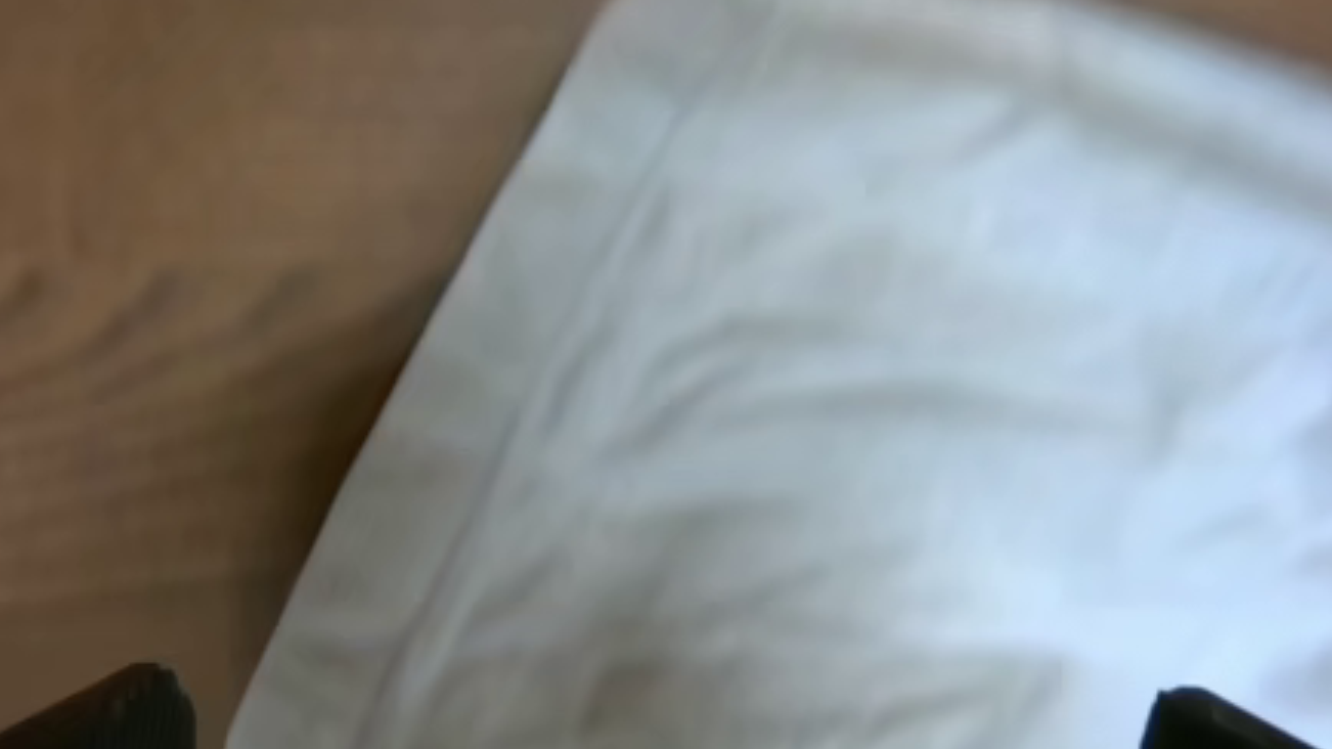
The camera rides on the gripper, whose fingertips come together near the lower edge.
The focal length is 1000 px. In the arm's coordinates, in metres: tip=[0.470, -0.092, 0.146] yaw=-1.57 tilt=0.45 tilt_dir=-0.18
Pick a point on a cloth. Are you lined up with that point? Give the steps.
Cloth: at (1026, 369)
Spot straight below the gripper: (615, 499)
Offset right in the picture: about 0.103 m
Offset up in the picture: about 0.033 m
Picture right, in the arm's axes = (cos(yaw), sin(yaw)) = (cos(-1.57), sin(-1.57)) = (0.001, -1.000)
Picture up, in the arm's axes = (-sin(yaw), cos(yaw)) = (1.000, 0.001)
Move = offset right * picture right + offset up * picture up = 0.103 * (0.001, -1.000) + 0.033 * (1.000, 0.001) = (0.033, -0.103) m
Target = tip + move = (0.470, -0.092) + (0.033, -0.103) = (0.503, -0.195) m
Distance to move = sqrt(0.033^2 + (-0.103)^2) = 0.108 m
Lined up (within 0.02 m)? 0.108 >= 0.02, so no
